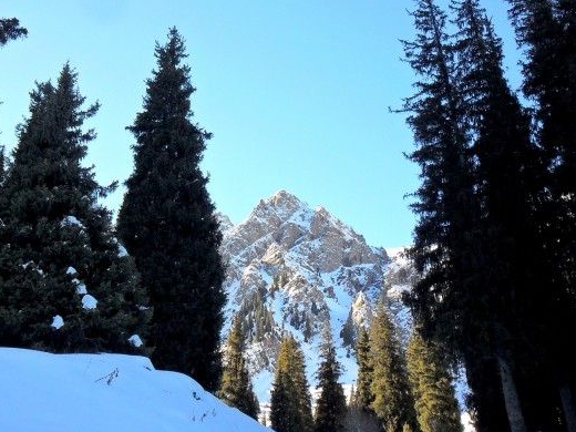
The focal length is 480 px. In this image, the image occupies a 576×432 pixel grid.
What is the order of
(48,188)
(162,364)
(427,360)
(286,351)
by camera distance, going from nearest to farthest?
(48,188) → (162,364) → (427,360) → (286,351)

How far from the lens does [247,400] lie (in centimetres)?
4403

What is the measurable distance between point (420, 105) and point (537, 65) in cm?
527

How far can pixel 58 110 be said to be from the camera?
512 inches

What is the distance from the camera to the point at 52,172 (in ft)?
40.1

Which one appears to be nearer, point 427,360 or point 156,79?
point 156,79

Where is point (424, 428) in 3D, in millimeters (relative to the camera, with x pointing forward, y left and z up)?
(39200, -10672, -16599)

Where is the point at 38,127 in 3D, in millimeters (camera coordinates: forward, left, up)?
(12461, 6796, 2391)

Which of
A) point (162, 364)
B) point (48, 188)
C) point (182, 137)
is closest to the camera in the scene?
point (48, 188)

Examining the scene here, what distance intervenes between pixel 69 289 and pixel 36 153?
13.4 feet

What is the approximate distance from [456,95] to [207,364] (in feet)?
45.4

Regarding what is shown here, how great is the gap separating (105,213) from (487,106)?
14.9 m

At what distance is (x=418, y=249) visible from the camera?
18.3 meters

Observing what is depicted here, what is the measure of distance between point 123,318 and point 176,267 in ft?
15.9

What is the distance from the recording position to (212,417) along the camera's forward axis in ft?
25.4

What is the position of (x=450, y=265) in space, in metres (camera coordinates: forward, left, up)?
(17.67, -5.82, -1.75)

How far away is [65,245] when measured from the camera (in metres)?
11.3

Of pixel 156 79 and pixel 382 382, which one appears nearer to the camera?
pixel 156 79

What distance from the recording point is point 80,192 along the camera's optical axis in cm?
1242

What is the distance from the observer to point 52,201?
1165 centimetres

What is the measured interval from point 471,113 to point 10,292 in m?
16.8

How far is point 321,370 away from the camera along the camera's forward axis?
44.1 metres

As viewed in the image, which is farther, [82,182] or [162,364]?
[162,364]
